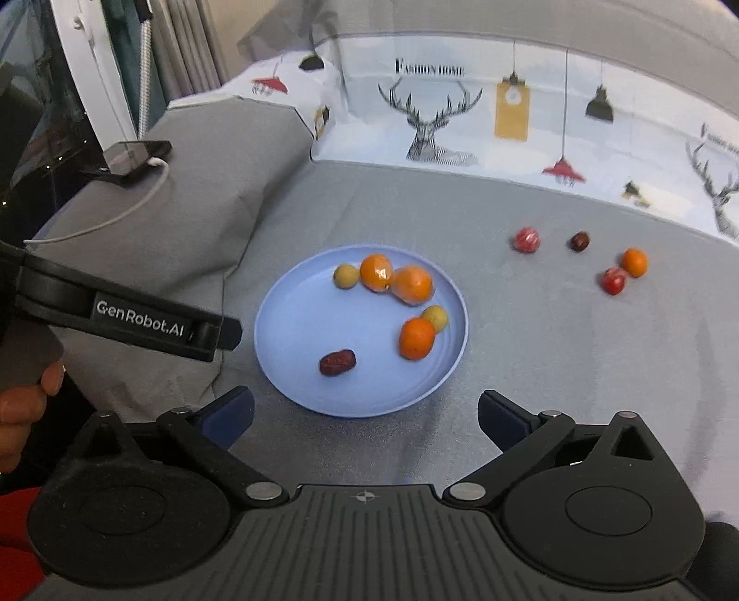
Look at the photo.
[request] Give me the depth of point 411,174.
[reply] 51.8 cm
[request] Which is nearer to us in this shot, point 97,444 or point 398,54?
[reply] point 97,444
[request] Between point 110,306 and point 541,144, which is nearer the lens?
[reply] point 110,306
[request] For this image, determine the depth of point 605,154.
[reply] 46.6 cm
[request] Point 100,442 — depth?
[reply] 6.7 cm
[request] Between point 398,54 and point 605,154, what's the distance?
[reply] 41.9 cm
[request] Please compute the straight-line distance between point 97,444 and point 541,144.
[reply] 66.9 cm
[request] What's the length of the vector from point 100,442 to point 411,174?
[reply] 53.5 cm
